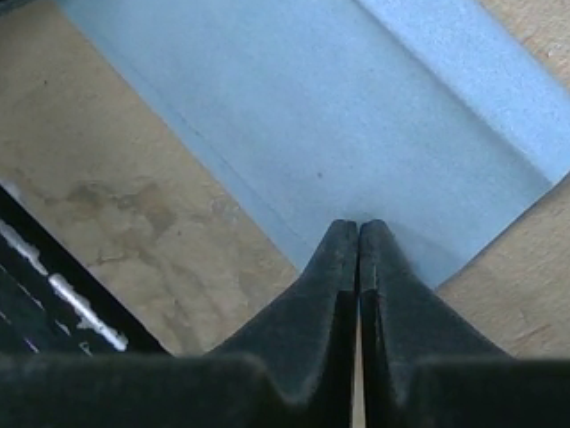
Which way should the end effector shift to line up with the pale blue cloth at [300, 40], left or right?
left
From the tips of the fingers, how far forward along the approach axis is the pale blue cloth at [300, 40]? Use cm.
3
